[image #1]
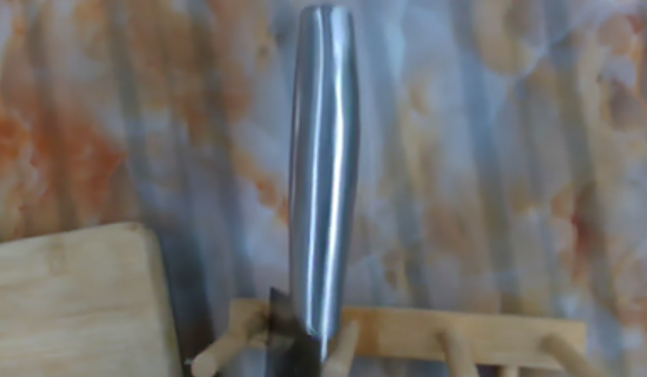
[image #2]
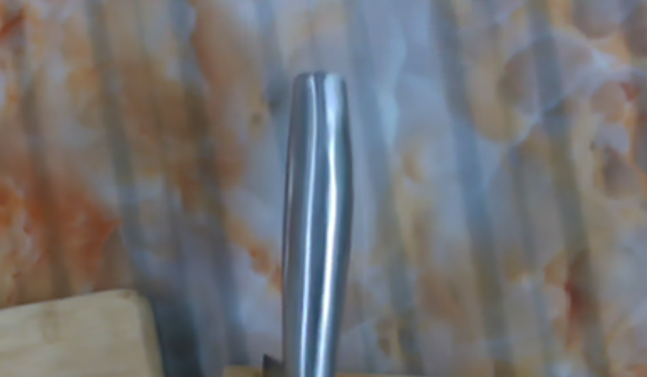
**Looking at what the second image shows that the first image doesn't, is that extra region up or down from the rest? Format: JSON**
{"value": "up"}

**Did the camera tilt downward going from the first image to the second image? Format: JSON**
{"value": "no"}

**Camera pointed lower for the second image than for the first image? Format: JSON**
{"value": "no"}

